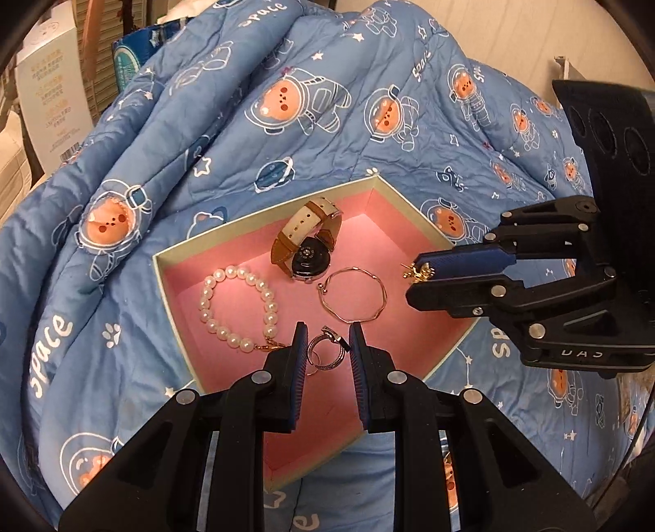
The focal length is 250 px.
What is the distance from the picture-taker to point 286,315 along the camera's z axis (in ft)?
0.578

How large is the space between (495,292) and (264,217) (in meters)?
0.150

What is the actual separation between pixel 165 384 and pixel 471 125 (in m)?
0.548

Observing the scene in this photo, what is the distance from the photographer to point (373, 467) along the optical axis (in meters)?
0.121

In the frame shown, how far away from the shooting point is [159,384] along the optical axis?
123mm

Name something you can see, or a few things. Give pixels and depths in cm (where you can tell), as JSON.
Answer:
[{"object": "silver hoop", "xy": [324, 353]}, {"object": "thin wire bangle", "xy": [383, 294]}, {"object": "gold earring", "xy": [415, 274], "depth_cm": 13.5}, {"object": "brown-strapped watch", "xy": [308, 258], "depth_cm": 19.7}, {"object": "pearl bracelet", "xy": [269, 304]}, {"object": "pale green box", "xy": [265, 213], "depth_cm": 17.0}]

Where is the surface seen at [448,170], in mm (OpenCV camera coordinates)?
(191, -147, 341)

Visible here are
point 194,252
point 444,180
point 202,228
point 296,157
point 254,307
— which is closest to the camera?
point 194,252

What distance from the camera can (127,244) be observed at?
157mm

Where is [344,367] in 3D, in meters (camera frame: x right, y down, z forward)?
(0.013, 0.071, 0.162)

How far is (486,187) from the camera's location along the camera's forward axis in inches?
13.51

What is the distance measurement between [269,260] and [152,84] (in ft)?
0.870

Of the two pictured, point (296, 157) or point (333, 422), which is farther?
point (296, 157)

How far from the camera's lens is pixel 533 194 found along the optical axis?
395mm

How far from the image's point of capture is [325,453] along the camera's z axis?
92mm

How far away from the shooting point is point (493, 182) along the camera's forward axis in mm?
358

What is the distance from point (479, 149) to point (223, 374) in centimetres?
52.0

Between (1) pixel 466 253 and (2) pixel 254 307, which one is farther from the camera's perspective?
(2) pixel 254 307
